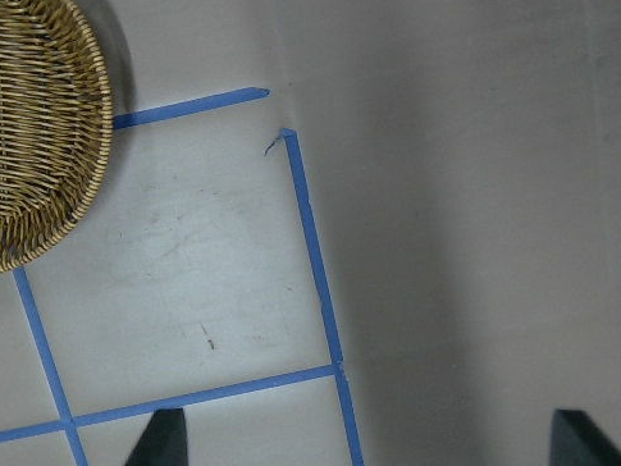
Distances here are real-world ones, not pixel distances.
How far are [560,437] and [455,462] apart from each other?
445 mm

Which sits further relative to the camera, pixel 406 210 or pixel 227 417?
pixel 227 417

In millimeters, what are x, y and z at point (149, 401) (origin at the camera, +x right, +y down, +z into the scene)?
(-139, 145, 517)

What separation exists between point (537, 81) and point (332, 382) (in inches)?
11.65

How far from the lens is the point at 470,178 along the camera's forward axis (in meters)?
0.474

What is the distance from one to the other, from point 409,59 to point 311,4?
83mm

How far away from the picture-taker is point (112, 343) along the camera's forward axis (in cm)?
50.2

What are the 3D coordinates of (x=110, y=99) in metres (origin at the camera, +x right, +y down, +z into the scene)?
(-0.141, -0.094, 0.421)

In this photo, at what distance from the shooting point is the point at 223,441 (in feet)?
1.733

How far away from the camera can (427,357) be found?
51.3 cm

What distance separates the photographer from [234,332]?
1.648 feet

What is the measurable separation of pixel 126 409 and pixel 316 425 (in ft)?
0.544

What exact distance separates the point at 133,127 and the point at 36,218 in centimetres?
10.1

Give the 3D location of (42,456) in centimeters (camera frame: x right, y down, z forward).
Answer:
(-23.6, 19.7, 52.8)

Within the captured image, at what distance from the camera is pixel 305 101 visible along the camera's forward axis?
45.6 centimetres

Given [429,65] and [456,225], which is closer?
[429,65]

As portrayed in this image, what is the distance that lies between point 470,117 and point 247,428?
0.323 m

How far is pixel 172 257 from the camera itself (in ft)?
1.589

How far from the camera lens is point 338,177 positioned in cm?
47.1

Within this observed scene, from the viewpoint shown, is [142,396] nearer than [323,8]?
No

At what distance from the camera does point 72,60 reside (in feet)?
1.416

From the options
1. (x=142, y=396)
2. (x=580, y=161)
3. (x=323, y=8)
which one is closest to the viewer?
(x=323, y=8)

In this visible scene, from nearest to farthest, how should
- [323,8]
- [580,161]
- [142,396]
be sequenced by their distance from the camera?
[323,8] → [580,161] → [142,396]
